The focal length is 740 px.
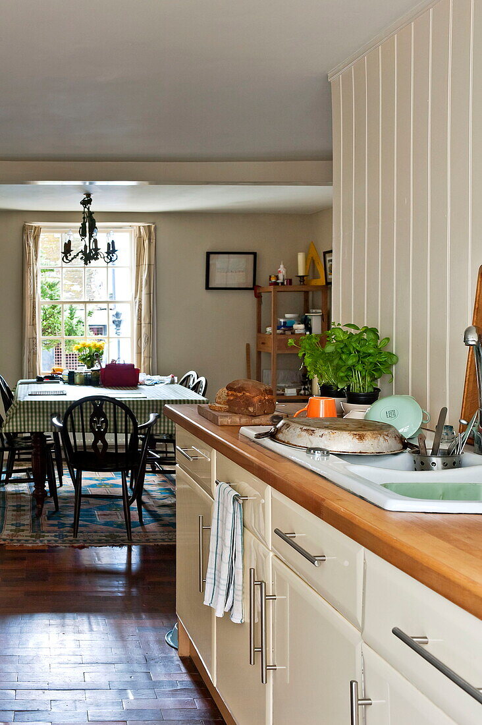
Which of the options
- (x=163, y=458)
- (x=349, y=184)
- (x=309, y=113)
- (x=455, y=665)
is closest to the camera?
(x=455, y=665)

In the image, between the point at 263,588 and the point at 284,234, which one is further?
the point at 284,234

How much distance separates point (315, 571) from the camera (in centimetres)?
145

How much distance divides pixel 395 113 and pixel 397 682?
211 centimetres

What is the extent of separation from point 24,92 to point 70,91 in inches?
9.3

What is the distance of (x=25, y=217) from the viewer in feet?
24.8

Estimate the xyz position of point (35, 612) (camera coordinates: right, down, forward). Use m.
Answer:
(-0.93, 1.13, 3.35)

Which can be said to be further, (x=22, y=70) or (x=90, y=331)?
(x=90, y=331)

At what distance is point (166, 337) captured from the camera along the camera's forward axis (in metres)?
7.80

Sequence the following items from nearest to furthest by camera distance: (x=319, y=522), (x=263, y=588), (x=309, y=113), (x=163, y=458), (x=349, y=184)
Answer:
(x=319, y=522)
(x=263, y=588)
(x=349, y=184)
(x=309, y=113)
(x=163, y=458)

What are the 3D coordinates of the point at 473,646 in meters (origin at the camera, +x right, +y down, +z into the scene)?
(0.28, 0.35, 0.90)

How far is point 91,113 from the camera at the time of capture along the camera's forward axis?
13.1 feet

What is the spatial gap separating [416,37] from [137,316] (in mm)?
5471

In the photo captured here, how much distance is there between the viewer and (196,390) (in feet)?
19.5

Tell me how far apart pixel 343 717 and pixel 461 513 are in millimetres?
420

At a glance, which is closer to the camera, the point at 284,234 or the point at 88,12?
the point at 88,12

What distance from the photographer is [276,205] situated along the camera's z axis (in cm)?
716

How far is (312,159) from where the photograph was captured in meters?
5.21

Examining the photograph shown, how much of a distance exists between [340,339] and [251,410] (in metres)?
0.43

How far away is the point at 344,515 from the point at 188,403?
387 centimetres

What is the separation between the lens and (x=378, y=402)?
2.18 m

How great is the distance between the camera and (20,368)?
7.55 m

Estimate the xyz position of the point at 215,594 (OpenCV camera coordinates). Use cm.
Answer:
(-7, 66, 209)
